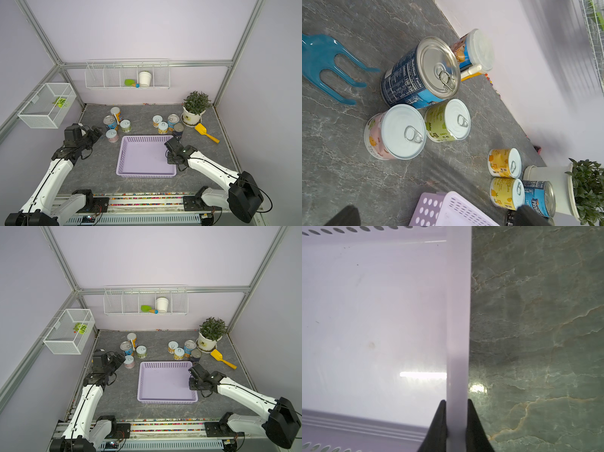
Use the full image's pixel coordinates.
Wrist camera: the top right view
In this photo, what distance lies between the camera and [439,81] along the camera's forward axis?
0.24m

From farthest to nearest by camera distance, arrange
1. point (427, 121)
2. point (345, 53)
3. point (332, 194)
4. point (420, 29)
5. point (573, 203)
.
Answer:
point (573, 203)
point (420, 29)
point (427, 121)
point (345, 53)
point (332, 194)

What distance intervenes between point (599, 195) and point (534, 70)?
0.40m

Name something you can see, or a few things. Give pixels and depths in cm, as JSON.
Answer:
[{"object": "fork", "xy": [326, 66], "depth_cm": 22.4}]

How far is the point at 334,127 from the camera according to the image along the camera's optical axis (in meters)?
0.22

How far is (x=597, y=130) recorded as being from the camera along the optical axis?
0.67m

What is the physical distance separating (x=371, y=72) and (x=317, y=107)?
10.0 cm

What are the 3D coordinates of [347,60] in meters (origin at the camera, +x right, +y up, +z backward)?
(-0.167, 0.078, -0.253)

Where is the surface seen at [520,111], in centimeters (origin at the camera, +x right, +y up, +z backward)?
(25.4, 0.5, -68.5)

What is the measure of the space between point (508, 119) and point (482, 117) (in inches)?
6.53

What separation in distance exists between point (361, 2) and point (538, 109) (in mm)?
623

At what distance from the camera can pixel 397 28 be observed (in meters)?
0.34

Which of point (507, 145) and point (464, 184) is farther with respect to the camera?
point (507, 145)

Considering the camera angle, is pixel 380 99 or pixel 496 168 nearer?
pixel 380 99

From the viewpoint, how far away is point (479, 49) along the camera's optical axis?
268mm

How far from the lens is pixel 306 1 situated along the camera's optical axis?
224 mm

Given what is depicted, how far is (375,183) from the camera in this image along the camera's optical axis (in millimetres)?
251

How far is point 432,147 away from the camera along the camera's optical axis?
351 millimetres
